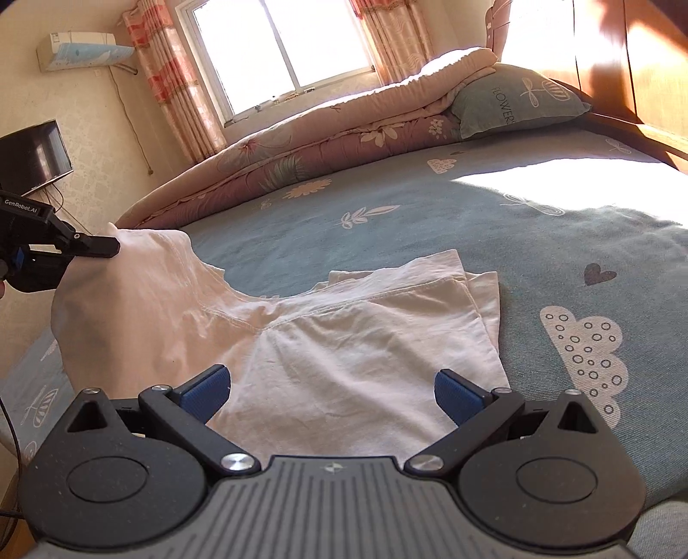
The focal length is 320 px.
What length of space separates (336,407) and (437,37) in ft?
7.846

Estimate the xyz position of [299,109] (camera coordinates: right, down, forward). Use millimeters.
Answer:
(-231, -1307, 2086)

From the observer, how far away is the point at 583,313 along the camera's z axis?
215 millimetres

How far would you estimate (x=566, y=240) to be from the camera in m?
0.300

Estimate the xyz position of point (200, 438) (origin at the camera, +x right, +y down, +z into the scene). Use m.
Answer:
(-0.030, 0.035, 0.064)

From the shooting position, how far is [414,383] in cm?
23.1

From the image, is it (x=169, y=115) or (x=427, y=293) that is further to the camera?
(x=169, y=115)

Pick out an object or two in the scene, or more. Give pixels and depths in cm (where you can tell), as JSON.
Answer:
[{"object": "blue bedspread", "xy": [386, 240], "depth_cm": 45.0}, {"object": "rolled floral quilt", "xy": [326, 142], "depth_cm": 91.9}, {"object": "air conditioner", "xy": [77, 49]}, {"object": "television", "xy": [35, 156]}, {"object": "teal pillow", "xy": [511, 102], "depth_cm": 64.1}, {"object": "pale pink garment", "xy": [344, 343], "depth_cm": 29.8}]

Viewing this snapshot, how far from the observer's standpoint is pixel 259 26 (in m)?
1.772

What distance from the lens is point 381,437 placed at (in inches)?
8.03

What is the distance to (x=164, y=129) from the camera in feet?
6.688

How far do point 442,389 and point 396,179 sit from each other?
24.95 inches

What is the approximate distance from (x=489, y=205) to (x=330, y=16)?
224.6 centimetres

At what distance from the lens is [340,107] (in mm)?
860

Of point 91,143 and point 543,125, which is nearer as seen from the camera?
point 543,125

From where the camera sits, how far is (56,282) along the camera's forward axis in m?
0.206

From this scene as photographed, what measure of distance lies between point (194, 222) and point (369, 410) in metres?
1.058

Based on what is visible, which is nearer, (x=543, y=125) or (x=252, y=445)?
(x=252, y=445)
